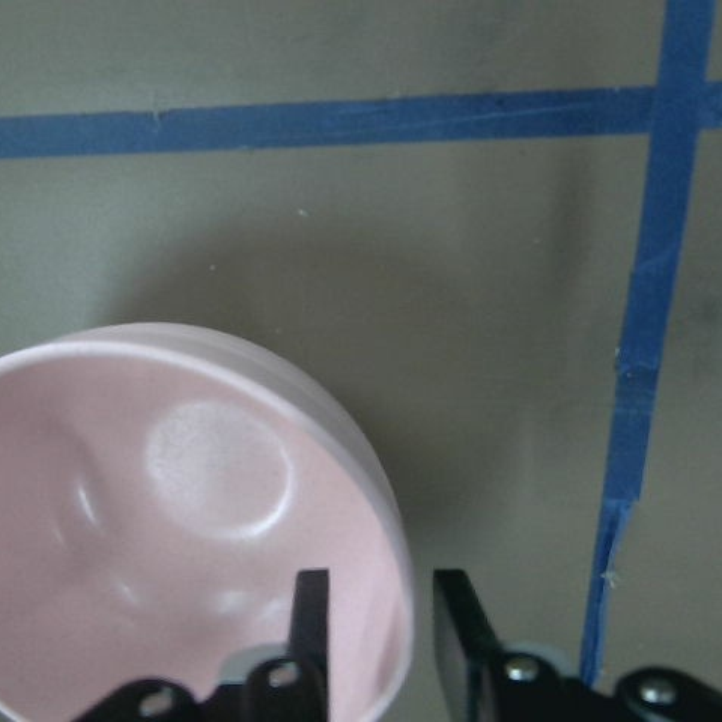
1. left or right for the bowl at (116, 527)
Left.
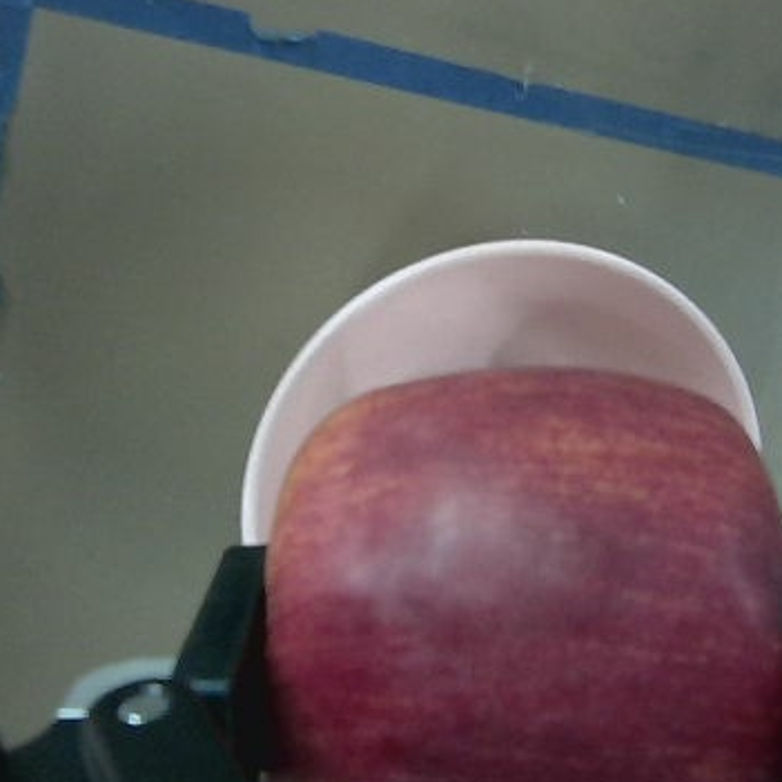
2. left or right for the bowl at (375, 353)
Left.
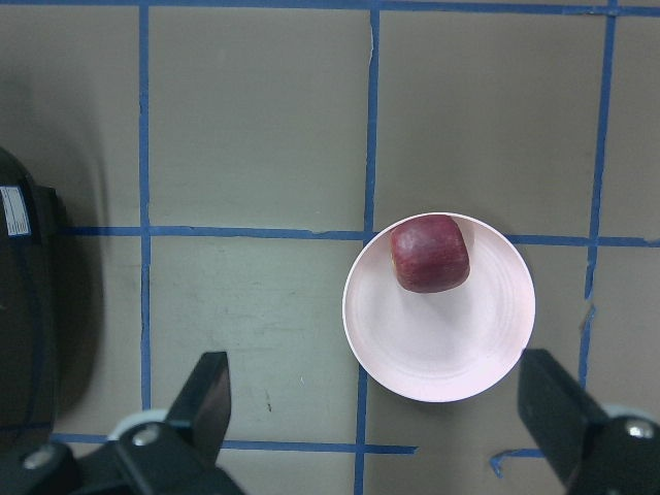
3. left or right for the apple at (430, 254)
Right.
